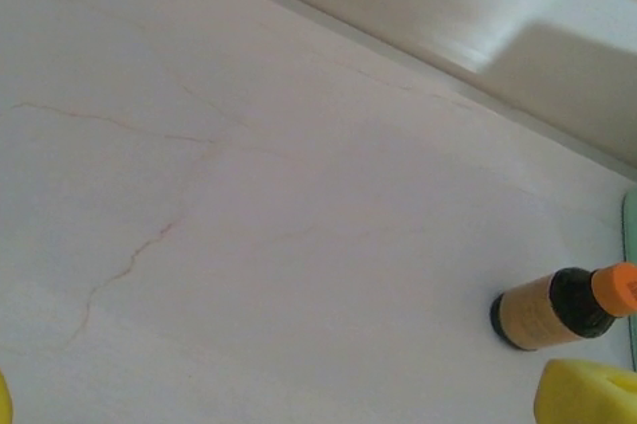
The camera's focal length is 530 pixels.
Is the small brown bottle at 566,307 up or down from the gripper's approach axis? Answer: down
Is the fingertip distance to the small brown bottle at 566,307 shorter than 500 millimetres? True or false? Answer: true
